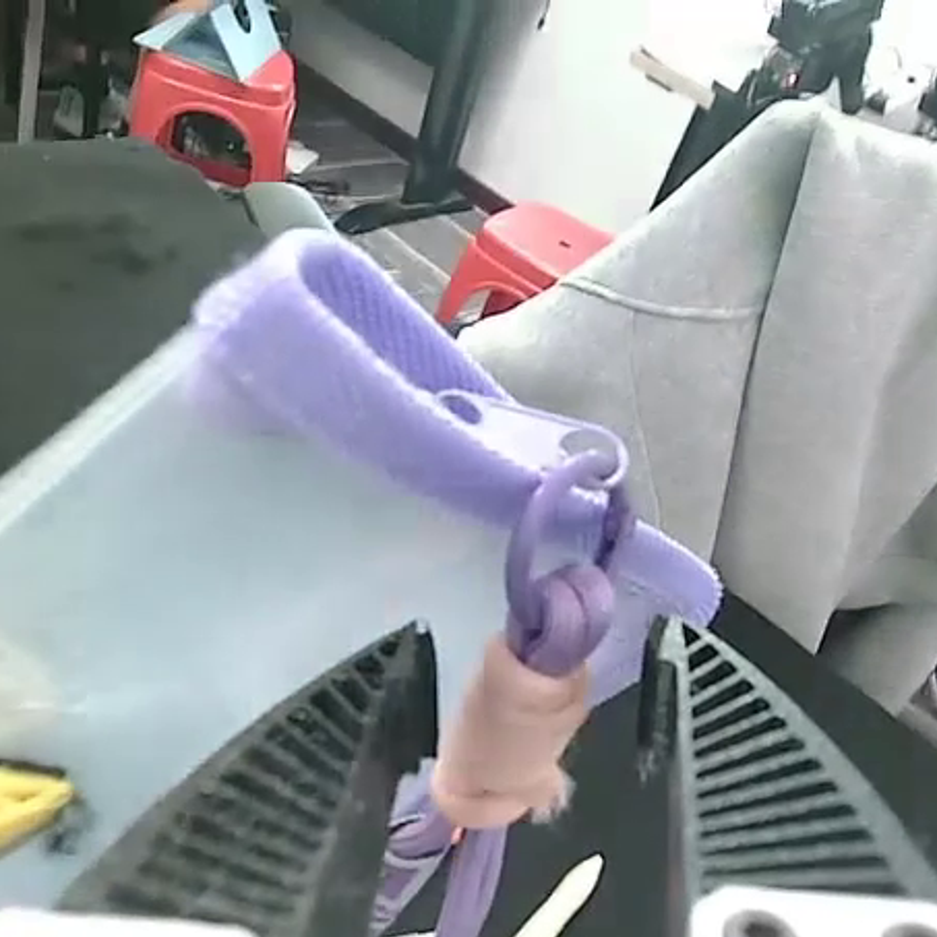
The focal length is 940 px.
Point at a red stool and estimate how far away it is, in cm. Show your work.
Location: (174, 87)
Endpoints: (131, 116), (290, 119)
Size in the image = sqrt((290 - 131)^2 + (119 - 116)^2) = 159 px
True size ≈ 25.9 cm
Distance = focal length * true size / size in the image = 940 * 25.9 / 159 = 153.1 cm
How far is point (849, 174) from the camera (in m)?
0.507
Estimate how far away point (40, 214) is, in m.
0.588
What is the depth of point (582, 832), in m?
0.390
